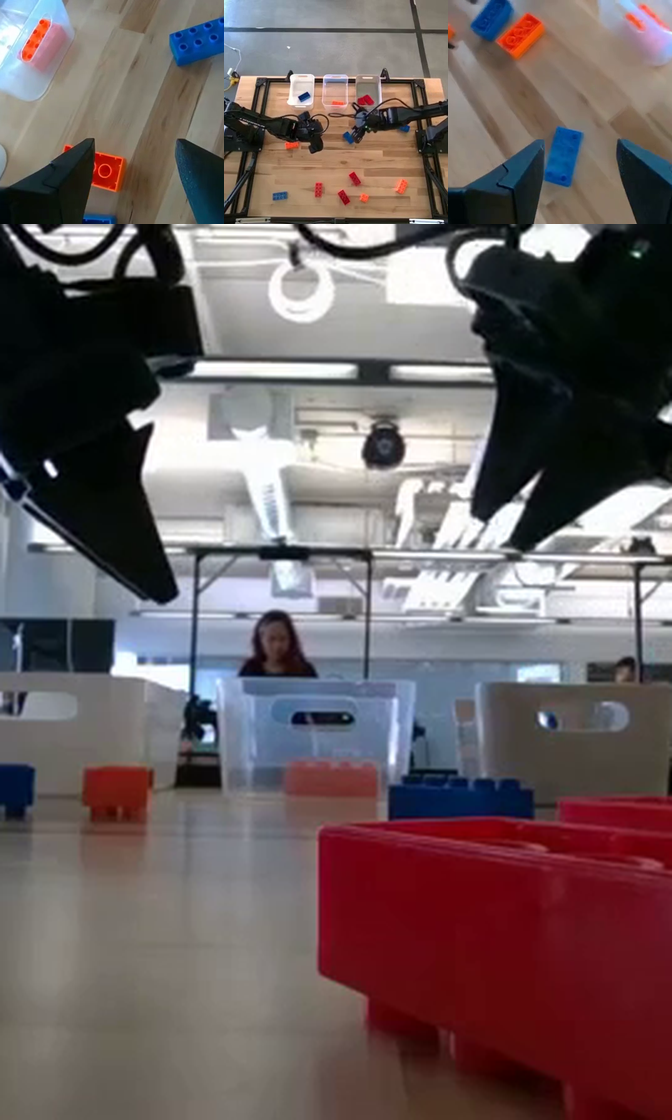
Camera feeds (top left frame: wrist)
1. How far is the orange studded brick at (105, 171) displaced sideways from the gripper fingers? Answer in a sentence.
Lining my fingers up with the orange studded brick at (105, 171) takes a sideways move of 2.5 cm to the left.
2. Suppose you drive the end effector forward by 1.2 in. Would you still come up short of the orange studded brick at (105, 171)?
yes
